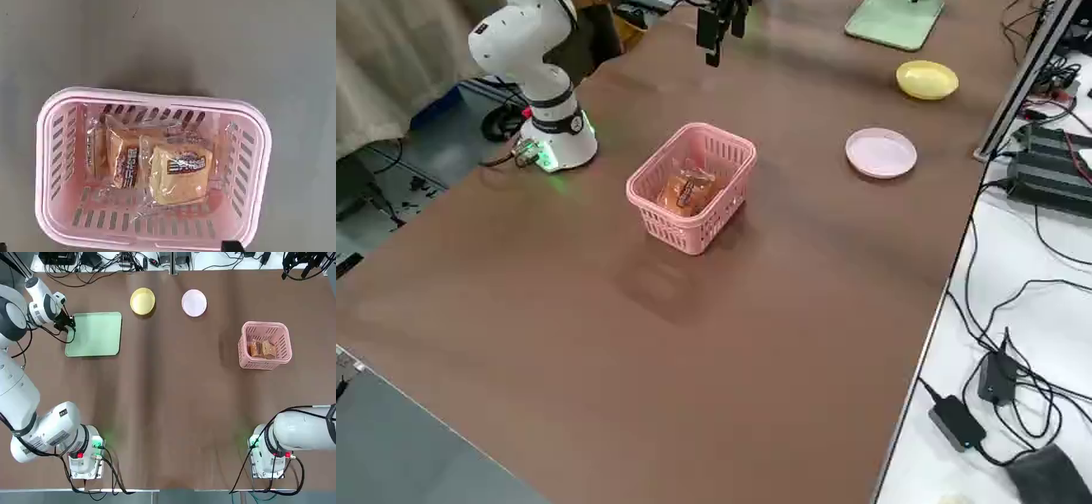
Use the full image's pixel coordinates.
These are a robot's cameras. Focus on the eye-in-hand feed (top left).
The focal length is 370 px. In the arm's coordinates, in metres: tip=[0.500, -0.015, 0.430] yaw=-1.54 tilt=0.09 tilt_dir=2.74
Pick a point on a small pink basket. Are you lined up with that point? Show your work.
Small pink basket: at (55, 169)
Spot straight below the gripper: (143, 96)
Error right in the image ≈ -0.111 m
Error up in the image ≈ -0.078 m
Image right, in the arm's axes = (cos(yaw), sin(yaw)) = (cos(-1.54), sin(-1.54)) = (0.031, -1.000)
Image up, in the arm's axes = (-sin(yaw), cos(yaw)) = (1.000, 0.031)
Move = error right · image right + error up · image up = -0.111 · (0.031, -1.000) + (-0.078) · (1.000, 0.031) = (-0.081, 0.109) m
Goal = tip + move = (0.500, -0.015) + (-0.081, 0.109) = (0.419, 0.094) m
Distance to move = √((-0.081)² + 0.109²) = 0.136 m
Lined up (within 0.02 m)? 0.136 ≥ 0.02, so no
